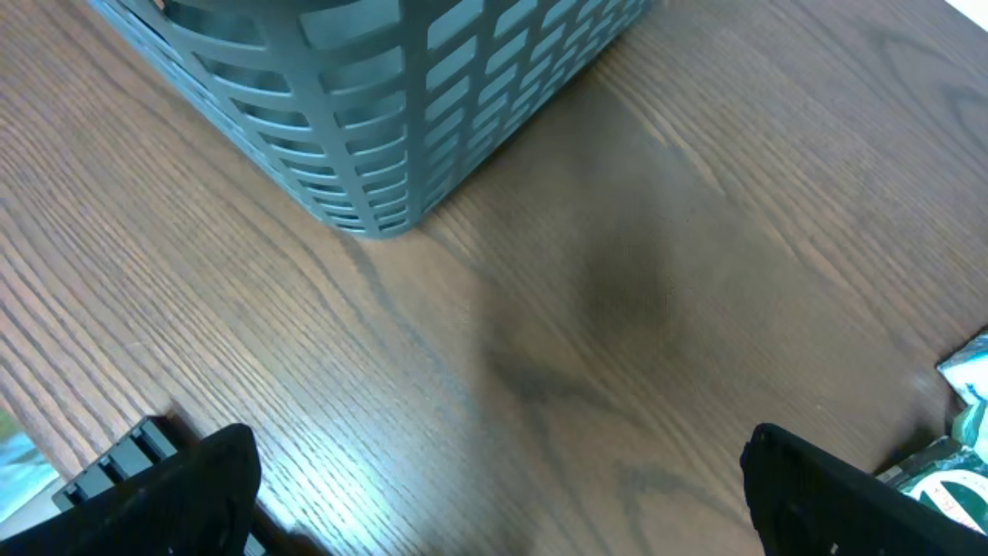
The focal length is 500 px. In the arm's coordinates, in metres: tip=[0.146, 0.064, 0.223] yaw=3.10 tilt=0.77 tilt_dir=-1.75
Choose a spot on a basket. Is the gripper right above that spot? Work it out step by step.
Basket: pixel (365, 93)
Where the gripper would land: (445, 443)
Offset right in the image ~ -0.039 m
Offset up in the image ~ 0.113 m
Image right, in the arm's axes = (cos(yaw), sin(yaw)) = (cos(3.10), sin(3.10)) = (-0.999, 0.042)
Image up, in the arm's axes = (-sin(yaw), cos(yaw)) = (-0.042, -0.999)
Move = offset right * image right + offset up * image up = -0.039 * (-0.999, 0.042) + 0.113 * (-0.042, -0.999) = (0.034, -0.115) m
Target = tip + move = (0.146, 0.064) + (0.034, -0.115) = (0.180, -0.051) m
Distance to move = sqrt(0.034**2 + (-0.115)**2) = 0.120 m
Lined up (within 0.02 m)? 0.120 >= 0.02, so no
